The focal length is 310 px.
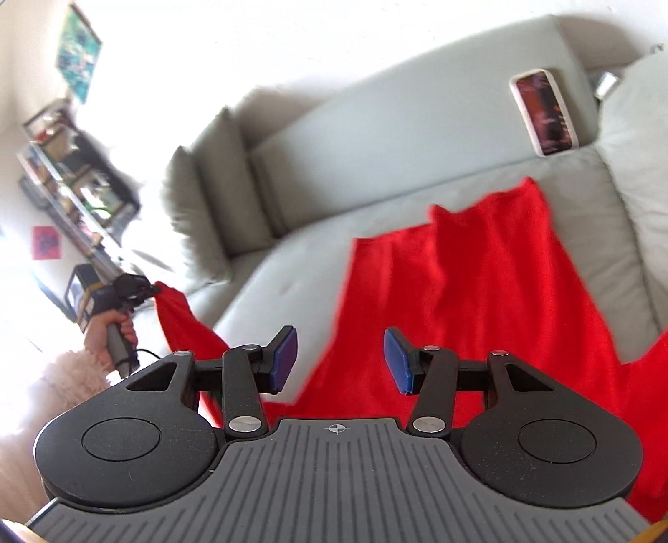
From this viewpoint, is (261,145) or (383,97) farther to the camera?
(261,145)

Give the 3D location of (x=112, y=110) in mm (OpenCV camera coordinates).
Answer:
(-1109, -749, 1069)

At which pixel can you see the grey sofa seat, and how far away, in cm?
(305, 259), 68.1 cm

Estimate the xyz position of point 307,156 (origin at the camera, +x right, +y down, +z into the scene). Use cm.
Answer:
(-9.1, -28.6, 78.7)

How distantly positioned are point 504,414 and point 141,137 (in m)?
1.60

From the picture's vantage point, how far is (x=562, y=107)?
394 mm

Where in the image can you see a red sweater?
[472,293]

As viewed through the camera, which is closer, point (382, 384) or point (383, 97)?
point (382, 384)

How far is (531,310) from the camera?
282mm

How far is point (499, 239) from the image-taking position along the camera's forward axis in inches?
15.02

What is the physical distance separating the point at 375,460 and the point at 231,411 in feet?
0.11

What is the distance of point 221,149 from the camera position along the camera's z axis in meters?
0.85

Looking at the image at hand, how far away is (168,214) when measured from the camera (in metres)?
0.86

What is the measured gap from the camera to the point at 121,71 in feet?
2.86

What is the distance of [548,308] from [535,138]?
0.36 meters

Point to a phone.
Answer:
(545, 113)

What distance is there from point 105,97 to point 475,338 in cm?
171.4

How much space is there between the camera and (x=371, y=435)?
2.15 inches

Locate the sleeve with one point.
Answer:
[180,322]

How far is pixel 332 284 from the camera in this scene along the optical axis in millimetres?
548

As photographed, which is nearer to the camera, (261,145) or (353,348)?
(353,348)
